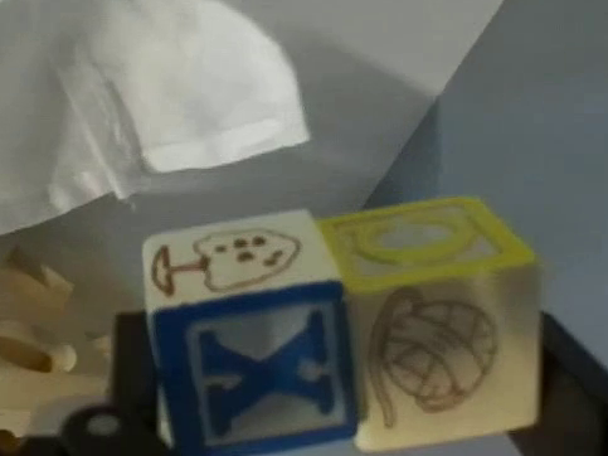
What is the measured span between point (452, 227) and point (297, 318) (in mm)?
34

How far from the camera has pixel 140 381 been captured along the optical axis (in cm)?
13.3

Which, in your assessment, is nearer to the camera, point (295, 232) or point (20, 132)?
point (295, 232)

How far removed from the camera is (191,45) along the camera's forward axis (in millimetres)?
282

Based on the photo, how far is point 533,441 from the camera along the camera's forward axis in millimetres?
157

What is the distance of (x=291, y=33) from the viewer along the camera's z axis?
0.49 metres

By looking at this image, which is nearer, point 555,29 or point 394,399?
point 394,399

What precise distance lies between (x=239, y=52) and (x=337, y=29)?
247mm

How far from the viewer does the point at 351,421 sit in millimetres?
148

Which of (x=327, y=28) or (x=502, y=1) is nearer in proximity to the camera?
(x=327, y=28)

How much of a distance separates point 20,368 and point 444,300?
0.25 metres

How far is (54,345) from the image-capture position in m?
0.38

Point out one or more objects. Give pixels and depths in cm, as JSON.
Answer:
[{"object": "white bag", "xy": [62, 42], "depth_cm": 30.3}]

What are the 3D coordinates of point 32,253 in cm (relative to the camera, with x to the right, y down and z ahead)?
(-13.5, 1.3, 44.4)

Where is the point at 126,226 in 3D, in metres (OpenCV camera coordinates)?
(-0.098, -0.001, 0.502)

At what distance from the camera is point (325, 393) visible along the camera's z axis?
14.5 cm

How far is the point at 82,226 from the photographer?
1.588ft
